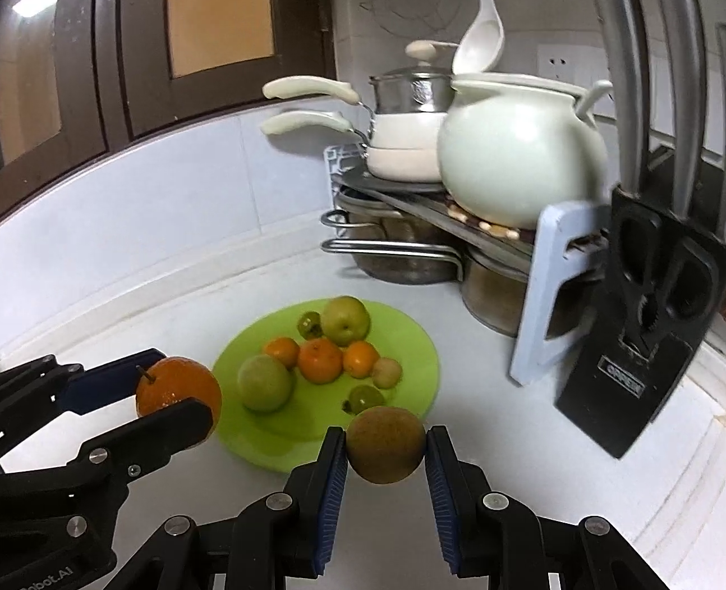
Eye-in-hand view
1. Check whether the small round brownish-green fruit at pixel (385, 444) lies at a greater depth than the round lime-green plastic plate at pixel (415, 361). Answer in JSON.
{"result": false}
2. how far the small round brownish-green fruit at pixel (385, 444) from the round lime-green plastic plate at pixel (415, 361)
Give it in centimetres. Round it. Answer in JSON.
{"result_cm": 22}
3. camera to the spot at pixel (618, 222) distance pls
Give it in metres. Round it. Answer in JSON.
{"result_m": 0.16}
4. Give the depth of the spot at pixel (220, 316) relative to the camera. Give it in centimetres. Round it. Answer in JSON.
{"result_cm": 45}
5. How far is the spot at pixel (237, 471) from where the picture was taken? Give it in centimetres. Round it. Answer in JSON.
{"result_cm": 24}
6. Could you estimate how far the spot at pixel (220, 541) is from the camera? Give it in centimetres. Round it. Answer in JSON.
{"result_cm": 6}
